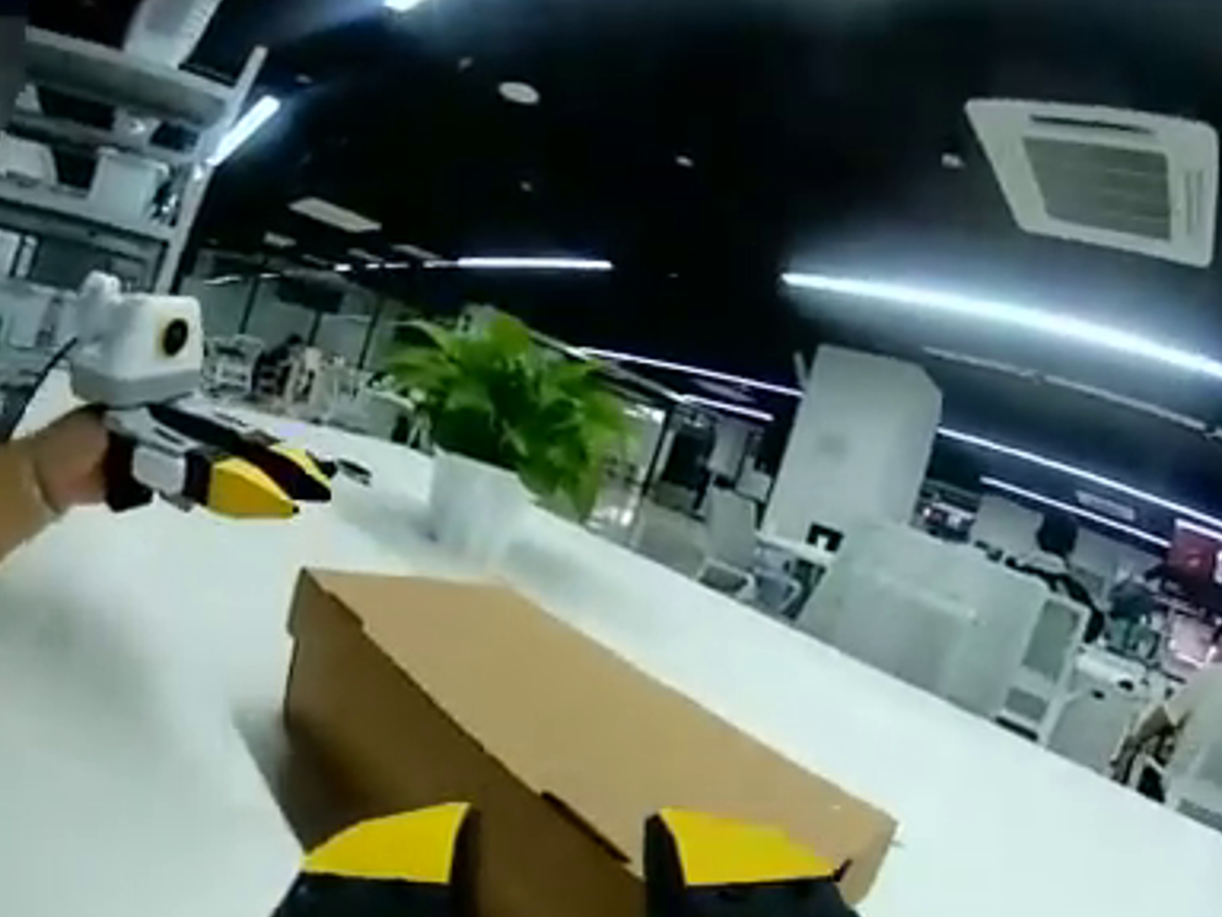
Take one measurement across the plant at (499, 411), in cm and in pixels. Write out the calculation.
Real span ≈ 18.5 cm
Opposite edges: (476, 461), (534, 340)
Span in the image = √((534 - 476)² + (461 - 340)²) = 134 px
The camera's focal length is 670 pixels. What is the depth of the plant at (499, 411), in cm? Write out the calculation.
Distance from the camera = focal length × real span / span in the image = 670 × 18.5 / 134 = 92.5 cm
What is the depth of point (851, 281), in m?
3.700
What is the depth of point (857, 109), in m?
2.163
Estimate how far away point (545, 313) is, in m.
5.392
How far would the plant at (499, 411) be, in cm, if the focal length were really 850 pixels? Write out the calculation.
Distance from the camera = focal length × real span / span in the image = 850 × 18.5 / 134 = 117.4 cm
